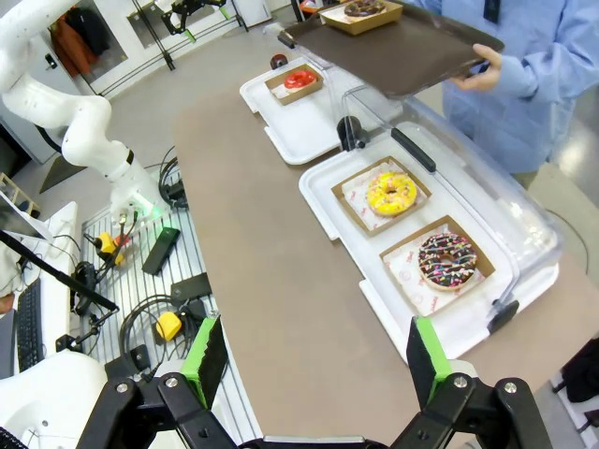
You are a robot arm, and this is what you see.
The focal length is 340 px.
1. The spot at (70, 106) is further than the spot at (251, 348) by how much? Report lengths in mm.
171 mm
2. distance camera the spot at (492, 354)
Report lengths in mm.
430 mm
3. How far is the yellow donut at (390, 193) to the spot at (199, 122)? Report lengths in mm.
659 mm
4. What distance is there between the spot at (251, 348) and the spot at (70, 106)? Report lengths in mm.
775 mm
5. What's the depth to the yellow donut at (390, 193)? Report lengths in mm.
610 mm
6. Say the depth of the spot at (182, 348). Report lengths in mm.
732 mm
7. What's the camera's distance to the spot at (199, 122)? Report lengths in mm.
975 mm
